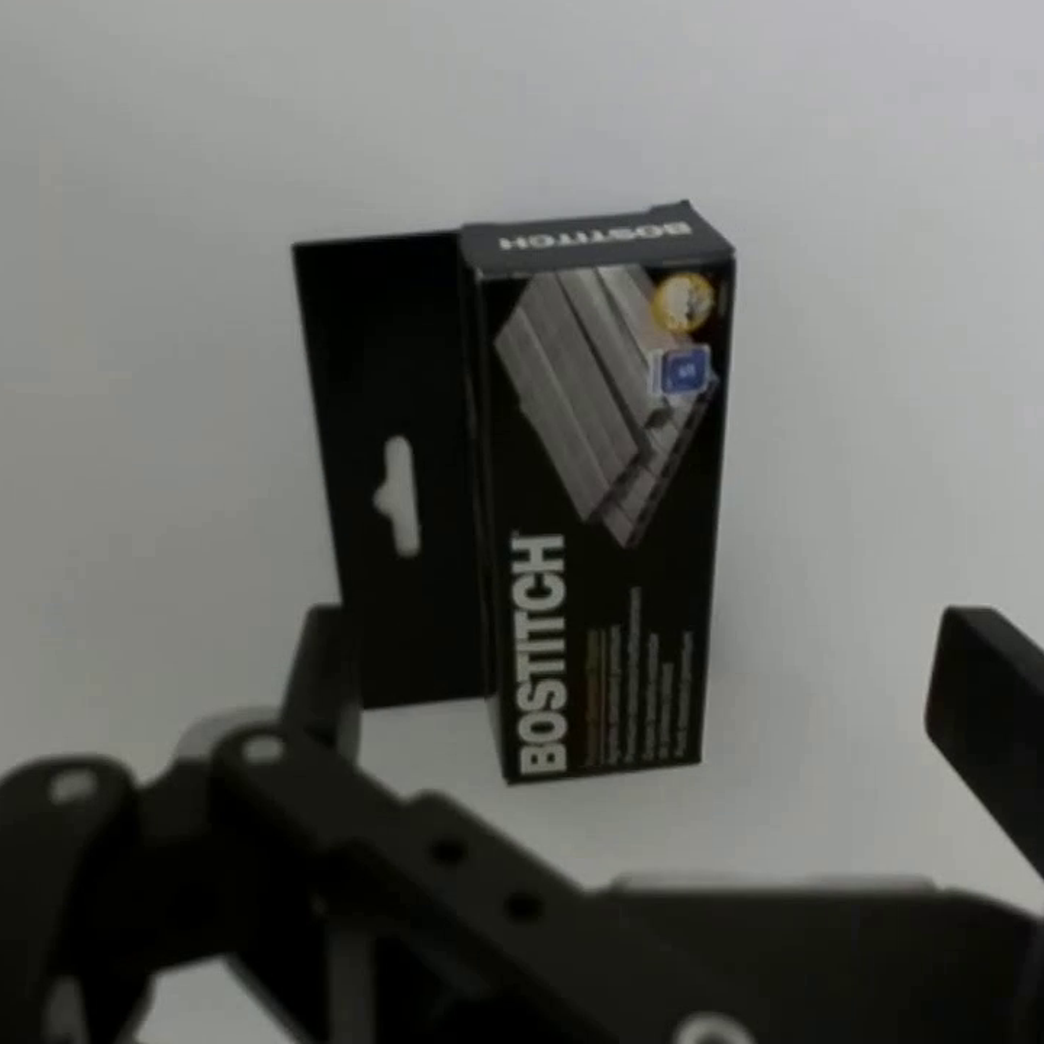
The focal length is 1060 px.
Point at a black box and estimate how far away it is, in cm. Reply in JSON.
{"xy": [514, 342], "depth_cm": 17.1}
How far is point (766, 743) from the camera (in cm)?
25.8
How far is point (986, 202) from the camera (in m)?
0.195
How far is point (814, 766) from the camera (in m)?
0.263
